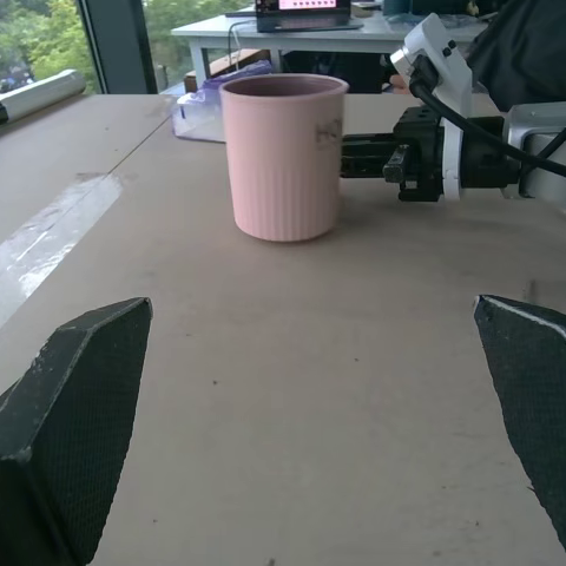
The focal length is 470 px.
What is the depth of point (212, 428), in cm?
20.2
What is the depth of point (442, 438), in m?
0.195
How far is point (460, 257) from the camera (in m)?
0.304
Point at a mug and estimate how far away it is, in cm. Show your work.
Pixel: (283, 153)
Opposite edges: (228, 158), (340, 158)
Size in pixels = 340 - 228 = 112 px
Actual size ≈ 7.3 cm
Depth = focal length × actual size / size in pixels = 470 × 7.3 / 112 = 30.6 cm
